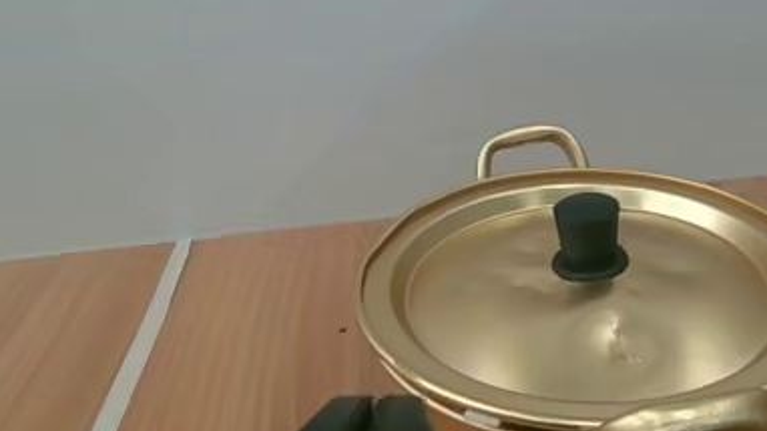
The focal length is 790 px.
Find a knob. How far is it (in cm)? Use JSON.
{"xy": [591, 257], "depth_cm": 27.2}
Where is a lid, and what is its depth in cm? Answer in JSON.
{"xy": [559, 299], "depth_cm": 26.8}
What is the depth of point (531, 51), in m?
0.45
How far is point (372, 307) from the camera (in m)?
0.28
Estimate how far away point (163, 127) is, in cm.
45.4
